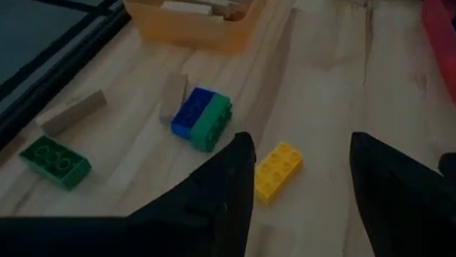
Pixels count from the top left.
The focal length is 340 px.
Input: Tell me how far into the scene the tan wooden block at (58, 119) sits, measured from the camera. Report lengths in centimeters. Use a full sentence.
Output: Along the camera's viewing axis, the tan wooden block at (58, 119) is 38 cm out.
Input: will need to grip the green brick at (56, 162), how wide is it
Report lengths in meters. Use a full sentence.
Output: The width of the green brick at (56, 162) is 0.03 m.
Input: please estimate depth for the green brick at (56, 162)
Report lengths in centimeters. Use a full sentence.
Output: The green brick at (56, 162) appears at a camera distance of 34 cm.
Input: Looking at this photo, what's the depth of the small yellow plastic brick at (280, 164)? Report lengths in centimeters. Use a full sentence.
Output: From the lens, the small yellow plastic brick at (280, 164) is about 36 cm away.
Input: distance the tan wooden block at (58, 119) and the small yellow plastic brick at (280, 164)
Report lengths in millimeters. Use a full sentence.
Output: Between the tan wooden block at (58, 119) and the small yellow plastic brick at (280, 164), the distance is 261 mm.
